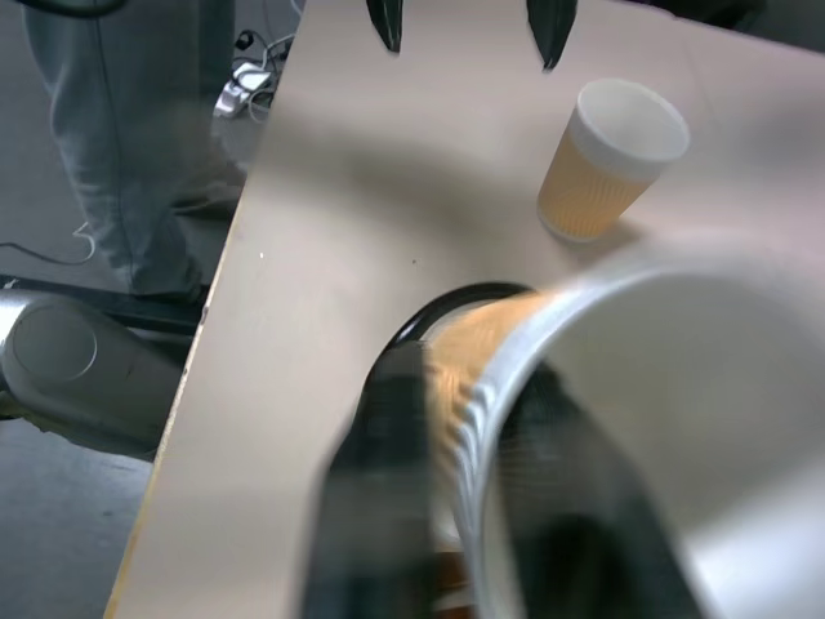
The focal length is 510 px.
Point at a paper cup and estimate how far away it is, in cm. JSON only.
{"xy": [625, 134], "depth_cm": 30.5}
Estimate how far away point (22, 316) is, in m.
0.328
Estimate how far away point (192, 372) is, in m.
0.259
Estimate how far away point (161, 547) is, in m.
0.218
